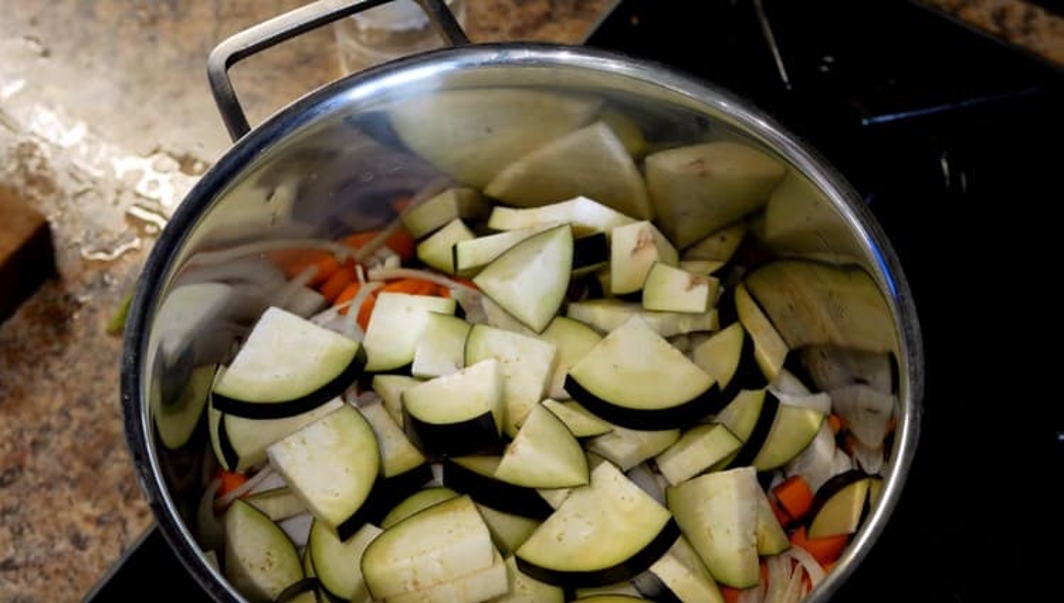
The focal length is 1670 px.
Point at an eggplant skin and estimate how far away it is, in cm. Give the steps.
Position in the image: (610, 571)
Opposite edges: (525, 573), (678, 537)
Span in pixels = √((678 − 525)² + (573 − 537)²) = 157 px
Actual span ≈ 5.2 cm
Distance = focal length × actual span ÷ span in pixels = 1670 × 5.2 ÷ 157 = 55.3 cm
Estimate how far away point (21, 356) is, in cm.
63.1
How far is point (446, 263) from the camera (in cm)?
63.1
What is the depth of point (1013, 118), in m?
0.672
